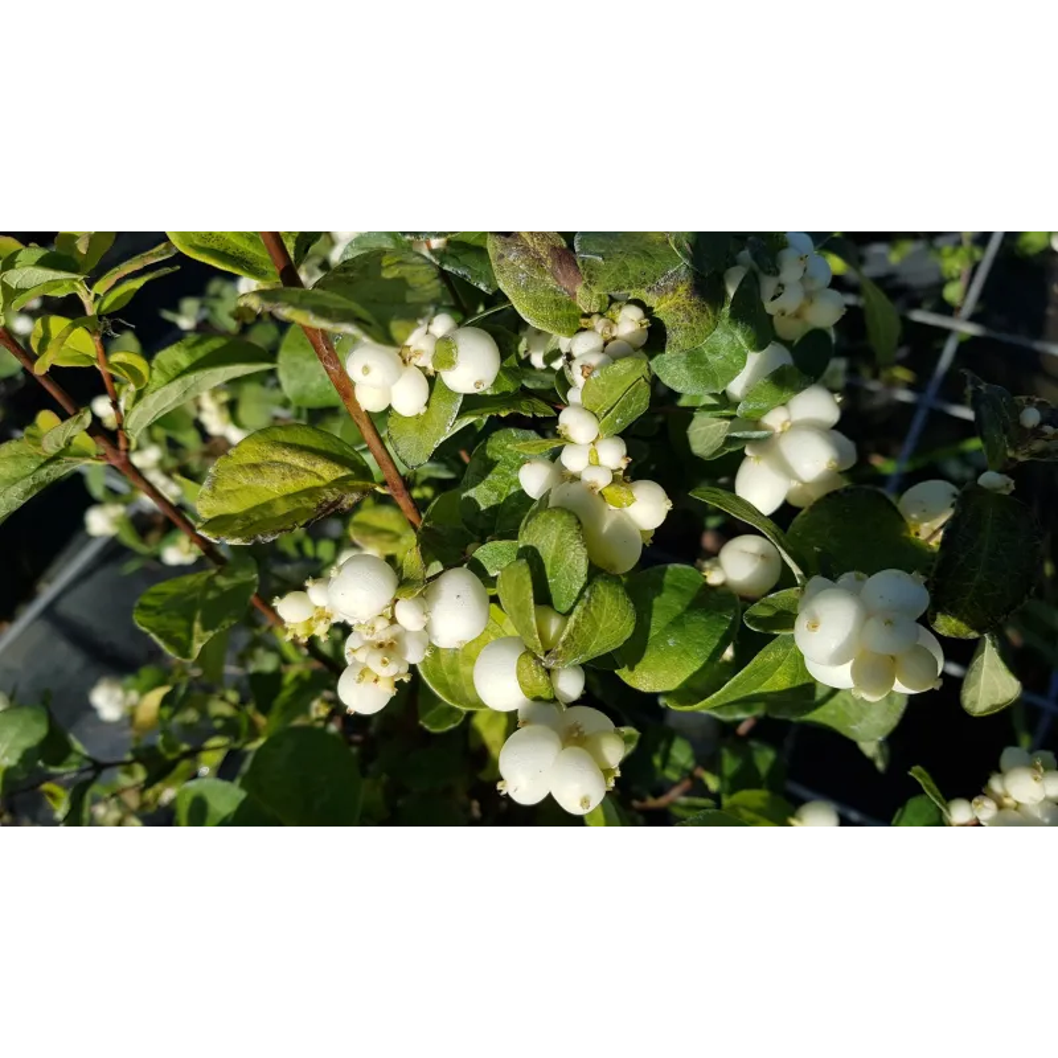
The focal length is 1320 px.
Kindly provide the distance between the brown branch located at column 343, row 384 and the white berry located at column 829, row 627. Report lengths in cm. 8
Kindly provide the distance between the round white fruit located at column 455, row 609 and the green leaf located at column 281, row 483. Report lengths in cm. 4
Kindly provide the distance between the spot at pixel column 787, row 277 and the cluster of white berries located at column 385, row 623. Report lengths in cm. 10
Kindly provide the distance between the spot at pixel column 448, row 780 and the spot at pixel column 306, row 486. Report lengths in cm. 9
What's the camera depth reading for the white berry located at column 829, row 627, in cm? 20
